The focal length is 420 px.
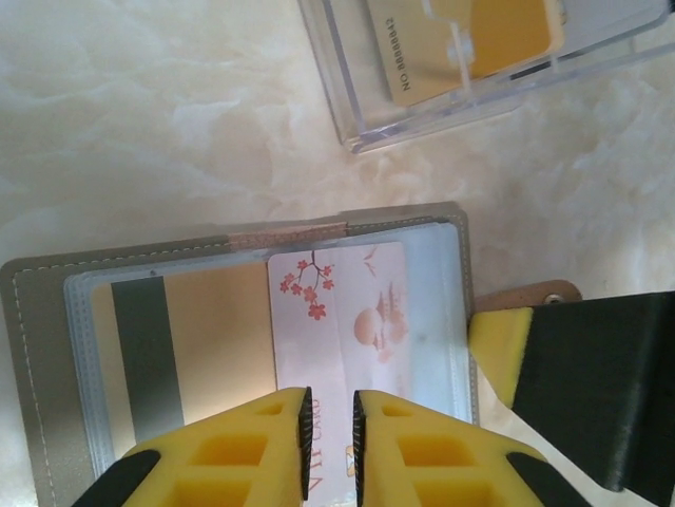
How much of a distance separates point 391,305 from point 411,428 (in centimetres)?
9.3

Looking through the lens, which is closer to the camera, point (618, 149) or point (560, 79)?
point (560, 79)

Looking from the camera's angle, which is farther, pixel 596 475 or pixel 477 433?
pixel 596 475

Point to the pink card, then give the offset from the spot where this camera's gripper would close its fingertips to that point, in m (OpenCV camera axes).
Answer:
(338,306), offset (0.002, -0.016, 0.058)

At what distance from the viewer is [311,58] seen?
0.146 meters

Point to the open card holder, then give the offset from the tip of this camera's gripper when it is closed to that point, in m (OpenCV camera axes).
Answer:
(37, 350), offset (-0.080, -0.009, 0.017)

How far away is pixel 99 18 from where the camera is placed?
115mm

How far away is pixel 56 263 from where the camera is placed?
0.112m

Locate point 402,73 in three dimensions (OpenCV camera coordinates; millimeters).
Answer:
(26, -66, 148)

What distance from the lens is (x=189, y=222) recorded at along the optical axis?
128mm

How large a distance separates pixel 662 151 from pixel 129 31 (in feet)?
0.990

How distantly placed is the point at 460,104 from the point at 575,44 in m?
0.094

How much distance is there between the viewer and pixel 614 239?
0.236 meters

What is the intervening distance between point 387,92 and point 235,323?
4.09 inches

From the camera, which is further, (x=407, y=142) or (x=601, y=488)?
(x=601, y=488)

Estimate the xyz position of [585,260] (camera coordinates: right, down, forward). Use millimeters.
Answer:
(139, 2, 224)

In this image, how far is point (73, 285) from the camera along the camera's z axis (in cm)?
11.4

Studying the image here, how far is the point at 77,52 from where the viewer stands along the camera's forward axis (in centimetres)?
11.3

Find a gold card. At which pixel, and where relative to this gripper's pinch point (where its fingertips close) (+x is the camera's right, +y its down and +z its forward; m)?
(222, 338), offset (-0.036, -0.008, 0.039)

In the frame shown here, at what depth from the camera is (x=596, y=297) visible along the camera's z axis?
0.229 meters
